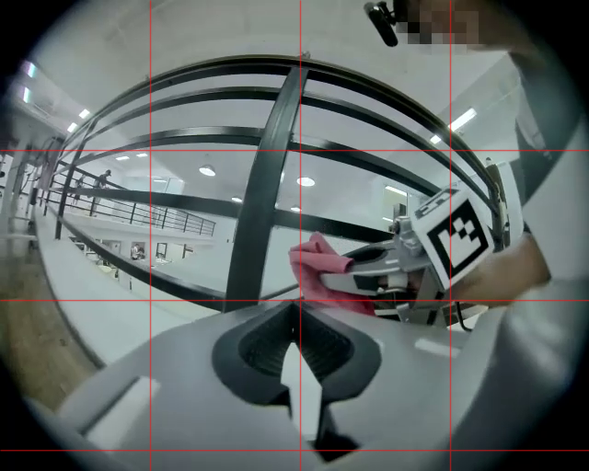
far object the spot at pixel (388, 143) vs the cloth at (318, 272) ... the spot at pixel (388, 143)
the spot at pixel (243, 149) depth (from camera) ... 4.0 m
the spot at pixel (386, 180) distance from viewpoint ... 2.8 m
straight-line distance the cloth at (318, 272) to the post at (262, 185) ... 0.2 m
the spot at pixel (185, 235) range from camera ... 4.8 m
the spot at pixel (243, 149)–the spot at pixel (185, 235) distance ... 3.9 m
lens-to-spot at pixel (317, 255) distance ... 0.2 m
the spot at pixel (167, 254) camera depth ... 6.9 m
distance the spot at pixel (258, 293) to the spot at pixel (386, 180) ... 3.7 m
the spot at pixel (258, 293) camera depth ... 0.2 m
